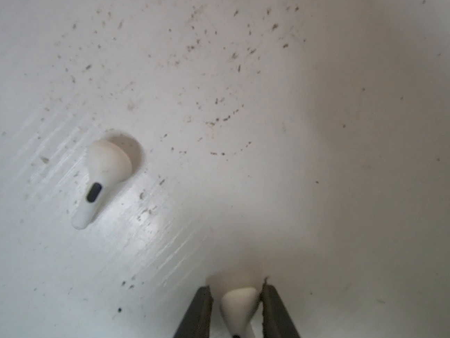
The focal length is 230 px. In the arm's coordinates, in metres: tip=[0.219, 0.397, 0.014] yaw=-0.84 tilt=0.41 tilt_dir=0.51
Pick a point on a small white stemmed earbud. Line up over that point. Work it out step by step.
Small white stemmed earbud: pixel (108, 162)
Going straight down, the gripper lands at: (233, 298)
Offset right in the image ≈ -0.042 m
Offset up in the image ≈ 0.054 m
Image right, in the arm's axes = (cos(yaw), sin(yaw)) = (cos(-0.84), sin(-0.84)) = (0.667, -0.745)
Image up, in the arm's axes = (-sin(yaw), cos(yaw)) = (0.745, 0.667)
Move = offset right × image right + offset up × image up = -0.042 × (0.667, -0.745) + 0.054 × (0.745, 0.667) = (0.012, 0.067) m
Goal = tip + move = (0.219, 0.397) + (0.012, 0.067) = (0.231, 0.464) m
Distance to move = √(0.012² + 0.067²) = 0.068 m
Lined up before the move (within 0.02 m)? 0.068 ≥ 0.02, so no
